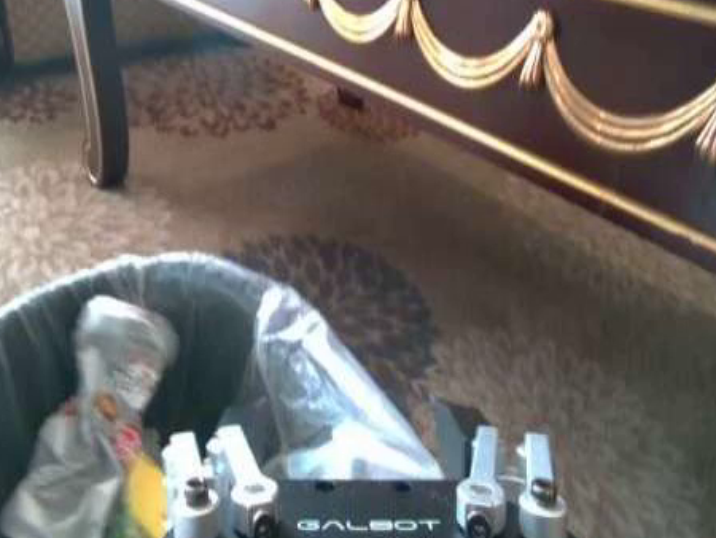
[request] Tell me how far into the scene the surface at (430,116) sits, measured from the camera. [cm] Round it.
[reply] ~43 cm
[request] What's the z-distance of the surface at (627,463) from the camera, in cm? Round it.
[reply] ~67 cm
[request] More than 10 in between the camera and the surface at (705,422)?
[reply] Yes
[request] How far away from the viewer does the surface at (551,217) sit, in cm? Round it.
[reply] ~111 cm
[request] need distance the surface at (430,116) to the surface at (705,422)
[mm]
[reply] ~578 mm
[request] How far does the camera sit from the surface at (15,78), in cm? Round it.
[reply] ~124 cm
